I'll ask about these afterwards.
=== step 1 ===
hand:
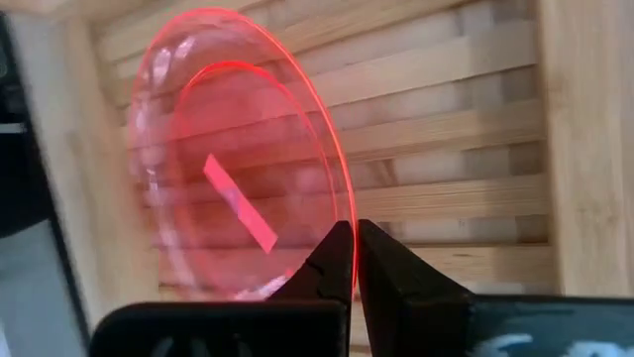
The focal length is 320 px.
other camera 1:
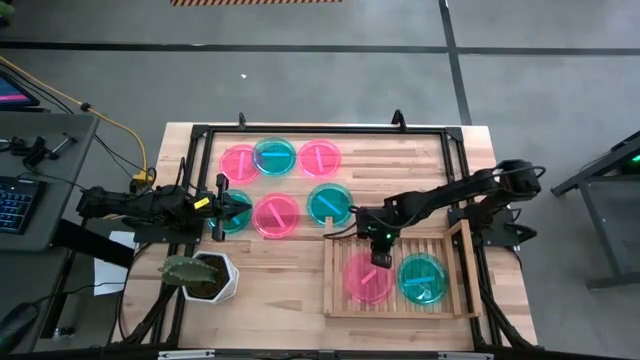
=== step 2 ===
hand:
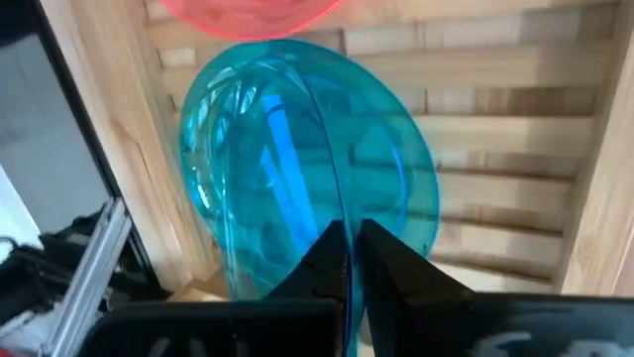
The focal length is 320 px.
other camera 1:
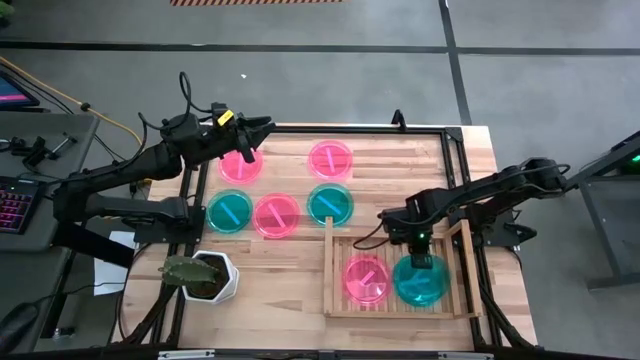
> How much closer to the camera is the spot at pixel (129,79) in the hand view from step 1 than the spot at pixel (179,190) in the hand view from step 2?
0.049 meters
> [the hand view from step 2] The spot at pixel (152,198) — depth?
0.263 meters
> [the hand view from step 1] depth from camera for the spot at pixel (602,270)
0.102 meters
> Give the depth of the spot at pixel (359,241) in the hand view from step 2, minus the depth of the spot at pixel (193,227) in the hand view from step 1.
-0.098 meters
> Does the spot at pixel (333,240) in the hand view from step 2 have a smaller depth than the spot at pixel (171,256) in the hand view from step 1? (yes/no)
yes
